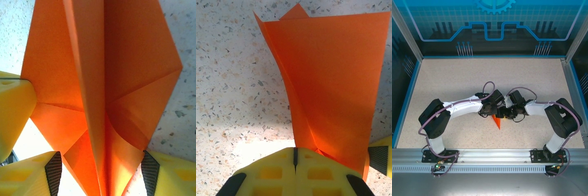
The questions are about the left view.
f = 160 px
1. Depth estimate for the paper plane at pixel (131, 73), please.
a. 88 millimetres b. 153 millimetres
a
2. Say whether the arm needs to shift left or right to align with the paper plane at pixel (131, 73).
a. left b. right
b
